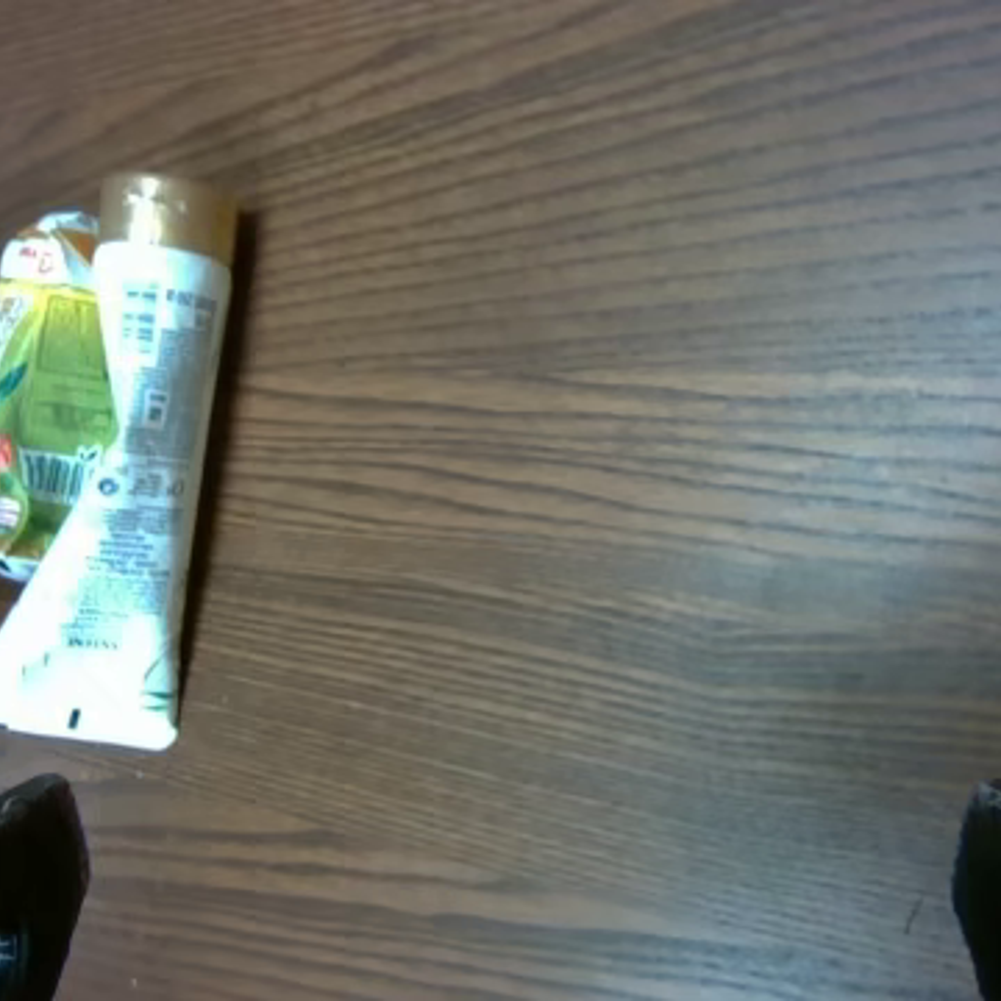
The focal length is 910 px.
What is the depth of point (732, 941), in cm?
26.1
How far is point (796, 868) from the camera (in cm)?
25.5
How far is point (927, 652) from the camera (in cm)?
24.2
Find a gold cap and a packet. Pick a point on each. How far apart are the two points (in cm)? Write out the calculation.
Gold cap: pixel (162, 209), depth ~ 31.1 cm
Packet: pixel (37, 404), depth ~ 33.9 cm
Offset across the image ~ 8.7 cm
Depth offset = 33.9 - 31.1 = 2.8 cm
Distance = sqrt(offset across the image**2 + depth offset**2) = sqrt(8.7**2 + 2.8**2) = 9.1 cm
